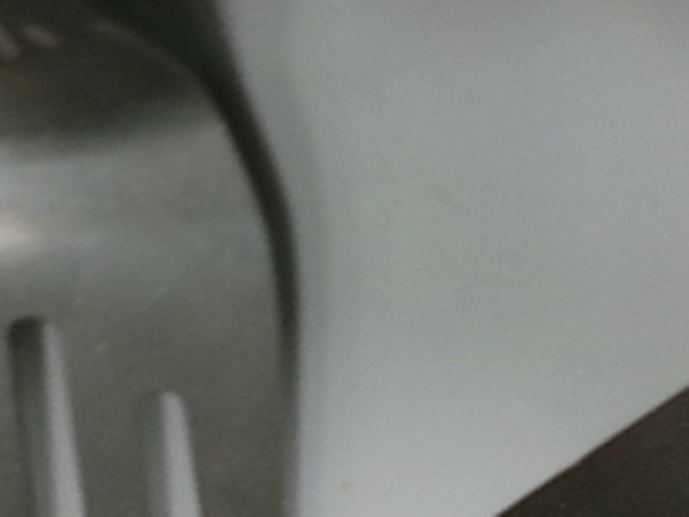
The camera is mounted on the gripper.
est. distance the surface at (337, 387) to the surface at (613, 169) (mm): 33
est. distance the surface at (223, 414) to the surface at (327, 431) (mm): 12
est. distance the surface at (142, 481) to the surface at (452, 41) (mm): 49
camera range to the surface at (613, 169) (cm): 9.2
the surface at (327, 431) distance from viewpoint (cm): 10.1
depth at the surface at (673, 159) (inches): 3.6
